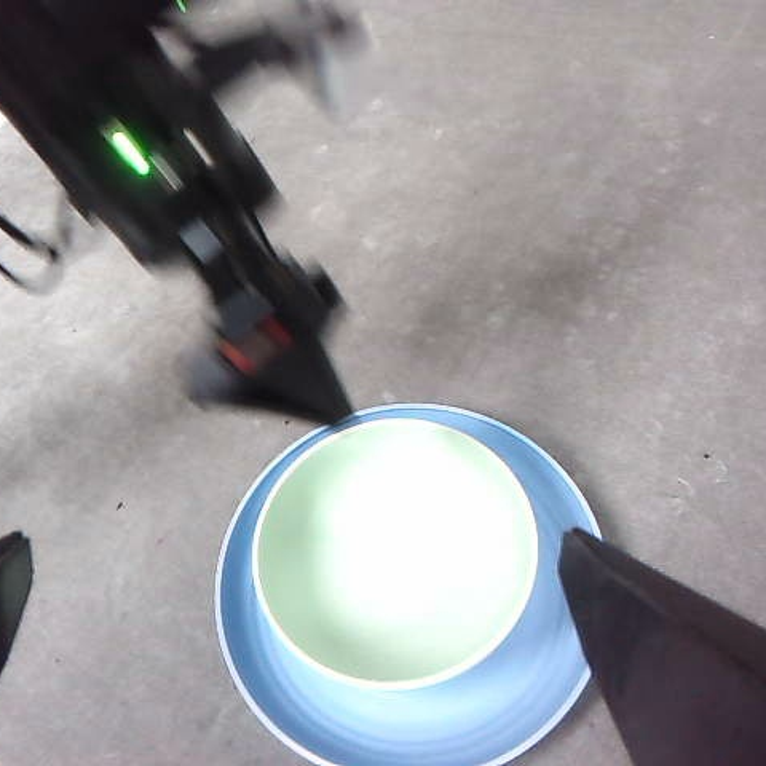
the green bowl width	13.9 cm
